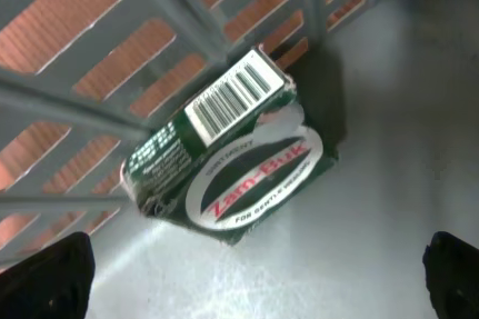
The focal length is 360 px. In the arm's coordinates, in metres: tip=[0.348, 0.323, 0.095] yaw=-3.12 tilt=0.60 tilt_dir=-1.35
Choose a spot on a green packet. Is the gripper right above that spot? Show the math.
Green packet: at (238, 152)
Spot straight below the gripper: (275, 221)
Gap right in the image ~ -0.007 m
Gap up in the image ~ 0.028 m
Image right, in the arm's axes = (cos(yaw), sin(yaw)) = (cos(-3.12), sin(-3.12)) = (-1.000, -0.022)
Image up, in the arm's axes = (-sin(yaw), cos(yaw)) = (0.022, -1.000)
Move = gap right * image right + gap up * image up = -0.007 * (-1.000, -0.022) + 0.028 * (0.022, -1.000) = (0.008, -0.028) m
Goal = tip + move = (0.348, 0.323) + (0.008, -0.028) = (0.356, 0.295) m
Distance to move = sqrt(0.008**2 + (-0.028)**2) = 0.029 m
Lined up (within 0.02 m)? 0.029 >= 0.02, so no
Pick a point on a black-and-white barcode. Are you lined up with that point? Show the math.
Black-and-white barcode: at (250, 81)
Spot straight below the gripper: (275, 221)
Gap right in the image ~ -0.003 m
Gap up in the image ~ 0.049 m
Image right, in the arm's axes = (cos(yaw), sin(yaw)) = (cos(-3.12), sin(-3.12)) = (-1.000, -0.022)
Image up, in the arm's axes = (-sin(yaw), cos(yaw)) = (0.022, -1.000)
Move = gap right * image right + gap up * image up = -0.003 * (-1.000, -0.022) + 0.049 * (0.022, -1.000) = (0.004, -0.049) m
Goal = tip + move = (0.348, 0.323) + (0.004, -0.049) = (0.352, 0.274) m
Distance to move = sqrt(0.004**2 + (-0.049)**2) = 0.049 m
Lined up (within 0.02 m)? 0.049 >= 0.02, so no
